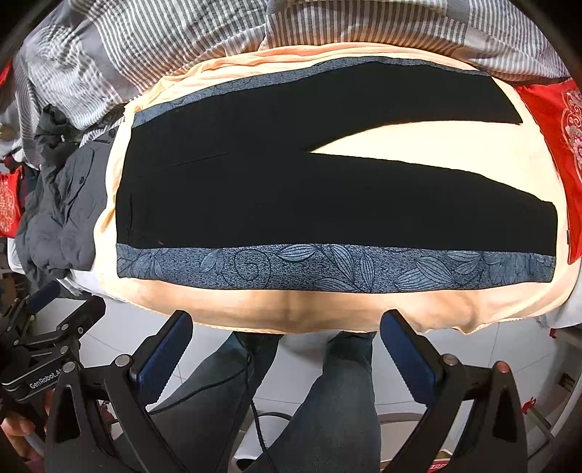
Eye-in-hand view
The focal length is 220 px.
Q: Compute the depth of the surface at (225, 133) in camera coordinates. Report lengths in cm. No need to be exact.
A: 32
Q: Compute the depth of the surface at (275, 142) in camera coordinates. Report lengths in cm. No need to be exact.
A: 30
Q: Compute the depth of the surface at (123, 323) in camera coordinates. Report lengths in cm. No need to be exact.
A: 101
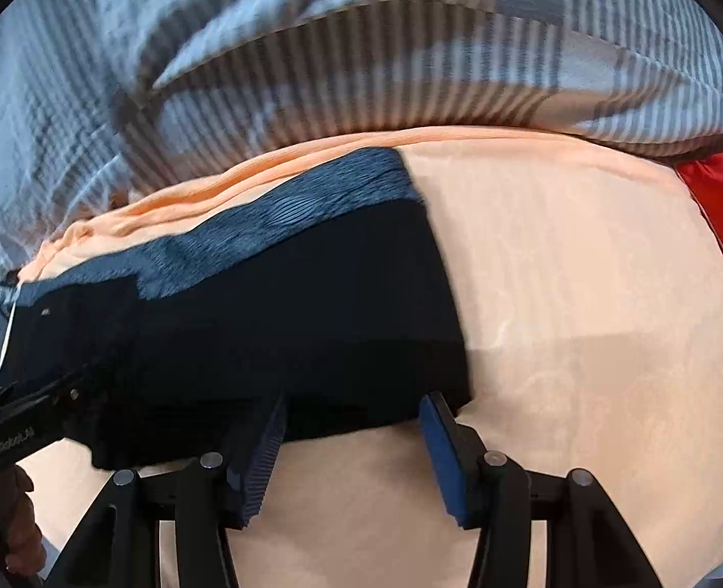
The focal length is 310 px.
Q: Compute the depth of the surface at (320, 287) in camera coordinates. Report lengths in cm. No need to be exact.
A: 16
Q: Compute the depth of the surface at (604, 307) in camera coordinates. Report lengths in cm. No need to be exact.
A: 16
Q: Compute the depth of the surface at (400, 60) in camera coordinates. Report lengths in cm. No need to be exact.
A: 16
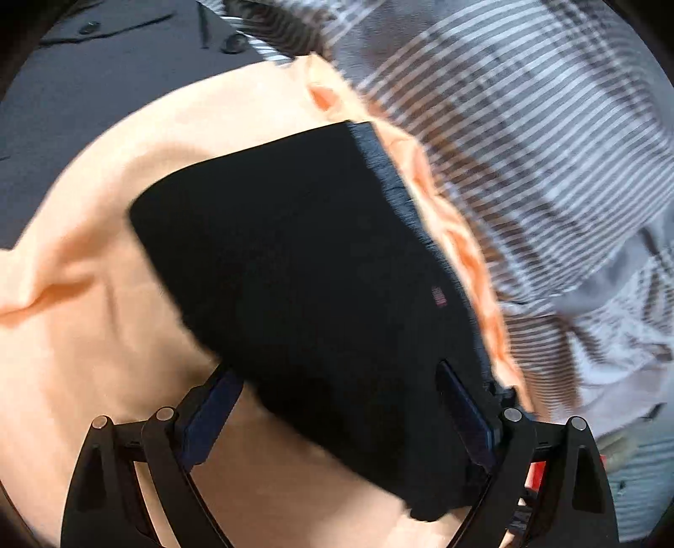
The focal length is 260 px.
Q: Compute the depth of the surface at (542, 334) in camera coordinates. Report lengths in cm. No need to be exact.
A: 30
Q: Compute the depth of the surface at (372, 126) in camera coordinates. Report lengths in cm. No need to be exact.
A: 16
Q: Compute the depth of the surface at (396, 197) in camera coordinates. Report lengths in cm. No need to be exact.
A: 17
